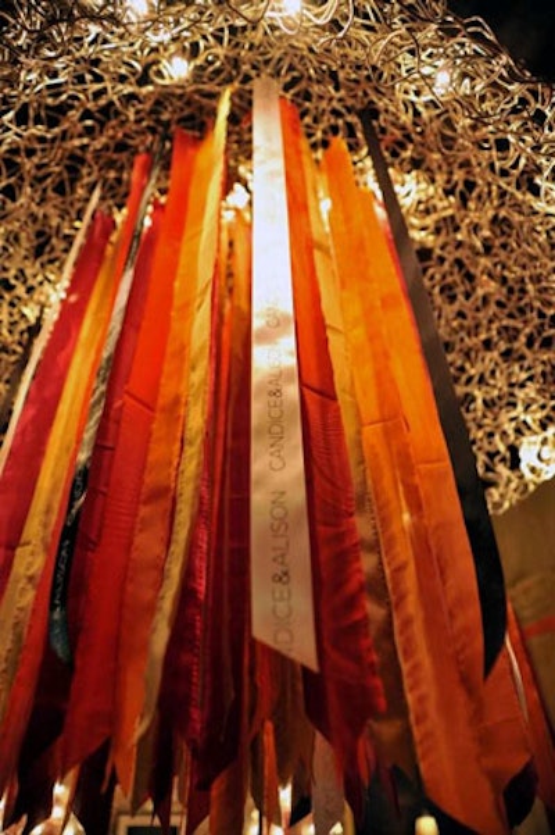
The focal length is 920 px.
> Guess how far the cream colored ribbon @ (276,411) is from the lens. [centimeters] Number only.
79.3
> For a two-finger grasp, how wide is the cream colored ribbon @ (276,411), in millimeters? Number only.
38
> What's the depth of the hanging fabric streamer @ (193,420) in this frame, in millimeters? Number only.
851
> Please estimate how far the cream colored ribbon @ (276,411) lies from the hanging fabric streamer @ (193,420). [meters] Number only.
0.096
